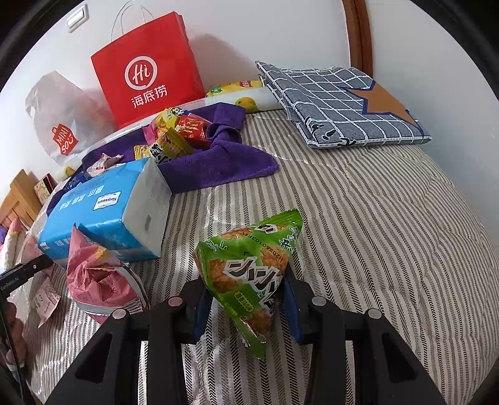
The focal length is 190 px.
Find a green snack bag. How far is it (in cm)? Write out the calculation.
Pixel: (241, 264)
Opposite edges: (194, 259), (279, 284)
Size in pixels = √((279 - 194)² + (284 - 259)²) = 89 px
Actual size ≈ 4.6 cm
Distance = focal length · actual size / size in pixels = 190 · 4.6 / 89 = 9.8 cm
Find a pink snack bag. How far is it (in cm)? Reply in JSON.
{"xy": [101, 284], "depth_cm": 8.3}
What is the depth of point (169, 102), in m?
0.35
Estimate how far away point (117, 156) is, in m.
0.30
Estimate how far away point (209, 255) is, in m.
0.09
